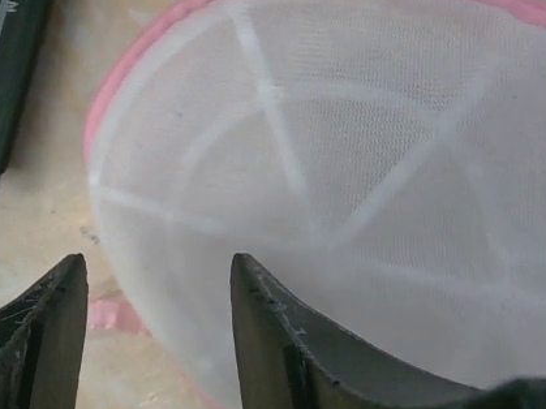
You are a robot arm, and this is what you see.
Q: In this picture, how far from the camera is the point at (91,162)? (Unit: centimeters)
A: 18.3 centimeters
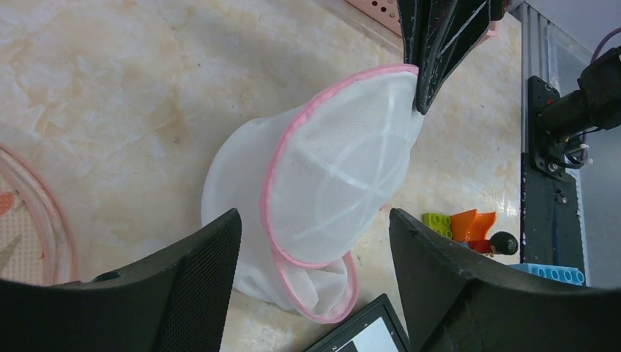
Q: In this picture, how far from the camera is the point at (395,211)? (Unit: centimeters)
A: 14.3 centimeters
